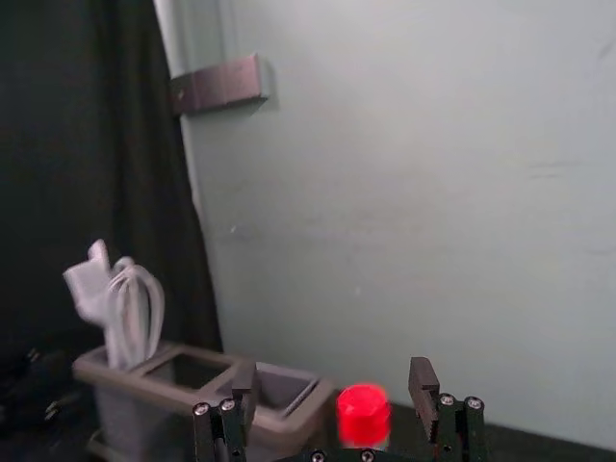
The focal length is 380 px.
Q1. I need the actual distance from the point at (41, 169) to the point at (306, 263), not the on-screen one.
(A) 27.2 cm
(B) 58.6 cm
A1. B

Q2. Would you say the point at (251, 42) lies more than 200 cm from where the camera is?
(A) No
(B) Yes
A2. A

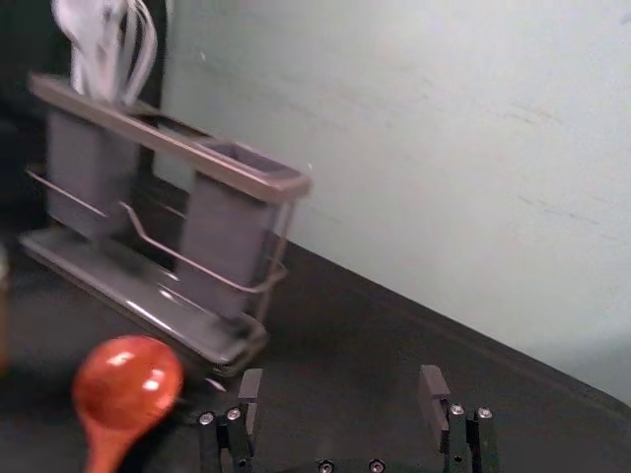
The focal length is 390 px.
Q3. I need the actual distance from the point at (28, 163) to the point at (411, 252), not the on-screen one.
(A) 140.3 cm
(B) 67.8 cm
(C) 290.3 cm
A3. B

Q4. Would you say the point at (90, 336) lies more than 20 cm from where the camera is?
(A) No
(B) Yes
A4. B

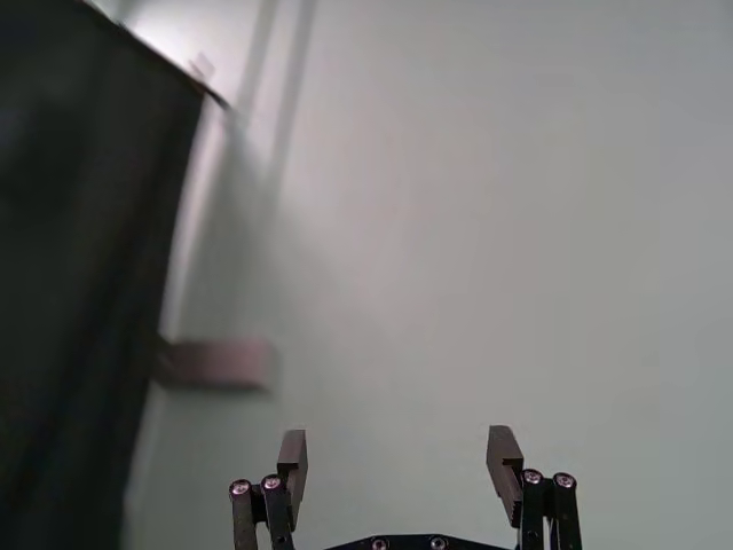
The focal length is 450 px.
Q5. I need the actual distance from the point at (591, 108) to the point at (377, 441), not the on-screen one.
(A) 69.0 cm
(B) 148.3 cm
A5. A

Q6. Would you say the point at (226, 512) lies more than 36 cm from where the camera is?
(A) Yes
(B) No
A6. A

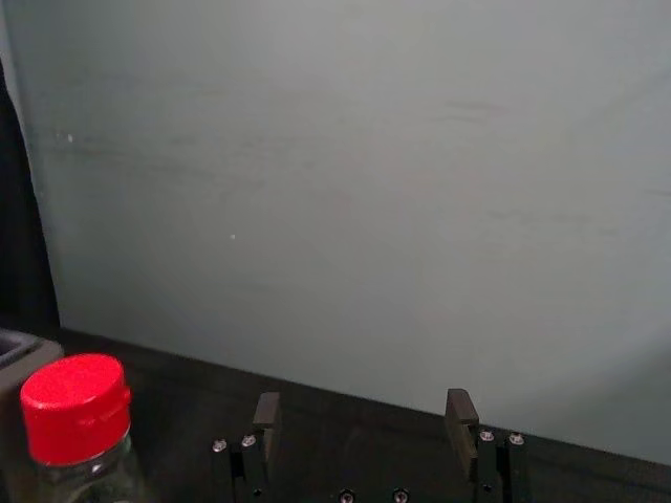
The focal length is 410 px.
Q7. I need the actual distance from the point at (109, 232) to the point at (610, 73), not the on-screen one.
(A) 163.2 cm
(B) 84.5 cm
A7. B

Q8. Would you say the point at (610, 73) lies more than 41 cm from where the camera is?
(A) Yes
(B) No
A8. A

